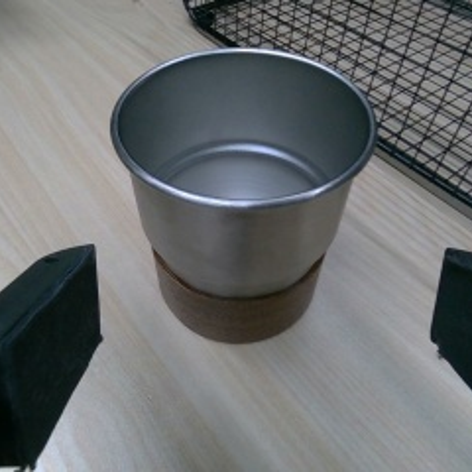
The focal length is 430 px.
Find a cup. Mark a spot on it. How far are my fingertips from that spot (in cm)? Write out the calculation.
Where the fingertips would meet: pixel (257, 260), depth: about 11.2 cm
Cup: pixel (242, 124), depth: about 17.3 cm
Forward = object depth - fingertip depth = 17.3 - 11.2 = 6.1 cm
Right of the fingertips: about -0.1 cm
Down from the fingertips: about -5.1 cm
Straight-line distance = sqrt(forward^2 + right^2 + down^2) = sqrt(6.1^2 + (-0.1)^2 + (-5.1)^2) = 8.0 cm
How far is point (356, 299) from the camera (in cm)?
18.6
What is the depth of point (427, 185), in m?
0.227
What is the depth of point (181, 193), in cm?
10.8
